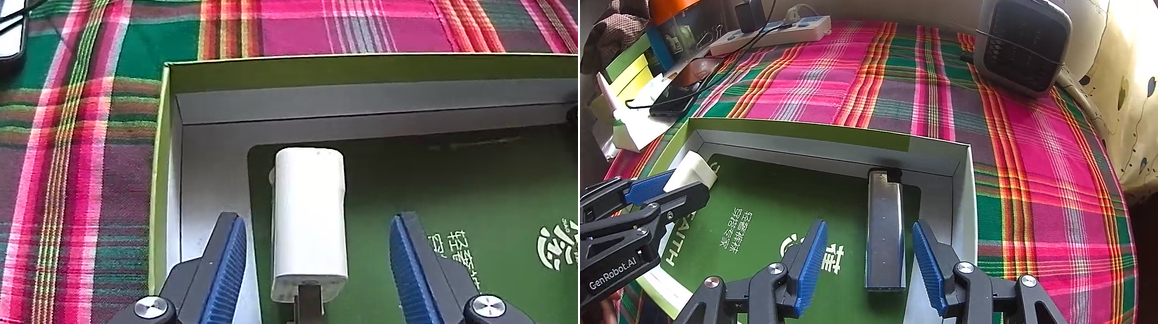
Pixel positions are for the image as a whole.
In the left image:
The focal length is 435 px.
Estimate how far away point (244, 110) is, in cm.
16.3
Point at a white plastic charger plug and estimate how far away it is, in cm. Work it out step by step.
Pixel: (309, 220)
Edges: (273, 225), (344, 226)
Apparent size = √((344 - 273)² + (226 - 225)²) = 71 px
Actual size ≈ 1.9 cm
Depth = focal length · actual size / apparent size = 435 · 1.9 / 71 = 11.6 cm
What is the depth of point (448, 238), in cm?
14.9
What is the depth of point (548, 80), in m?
0.176
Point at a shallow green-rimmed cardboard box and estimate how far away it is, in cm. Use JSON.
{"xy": [386, 69], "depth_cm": 15.8}
